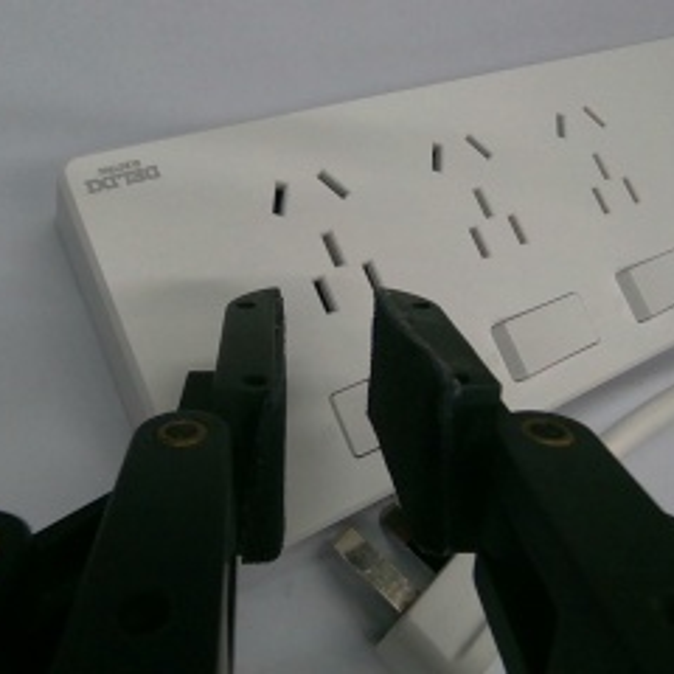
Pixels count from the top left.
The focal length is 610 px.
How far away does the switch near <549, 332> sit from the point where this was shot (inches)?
5.6
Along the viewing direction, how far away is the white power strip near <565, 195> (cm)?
15.7
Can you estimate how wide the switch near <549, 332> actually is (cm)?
1.3
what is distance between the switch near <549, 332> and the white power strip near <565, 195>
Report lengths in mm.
40
